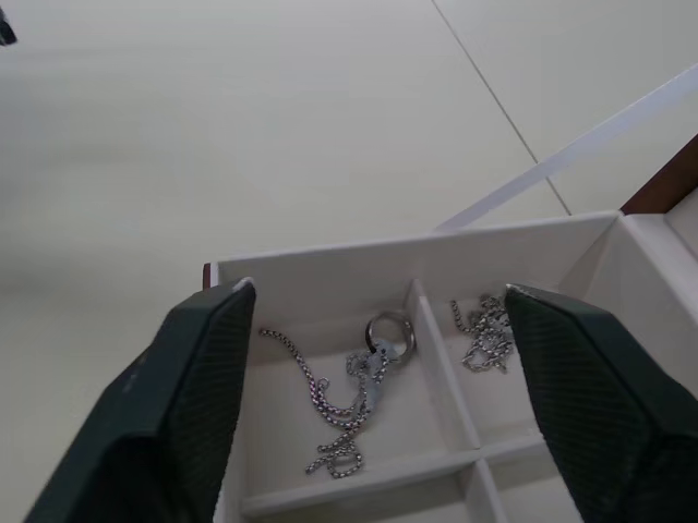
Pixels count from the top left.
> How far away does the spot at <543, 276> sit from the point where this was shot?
It's 20.1 centimetres away.
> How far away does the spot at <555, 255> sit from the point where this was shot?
It's 19.2 centimetres away.
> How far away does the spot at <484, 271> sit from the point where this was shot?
It's 19.1 centimetres away.
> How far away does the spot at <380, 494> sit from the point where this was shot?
It's 15.6 centimetres away.
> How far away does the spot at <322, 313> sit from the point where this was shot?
It's 18.7 centimetres away.
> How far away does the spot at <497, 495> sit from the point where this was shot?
It's 14.3 centimetres away.
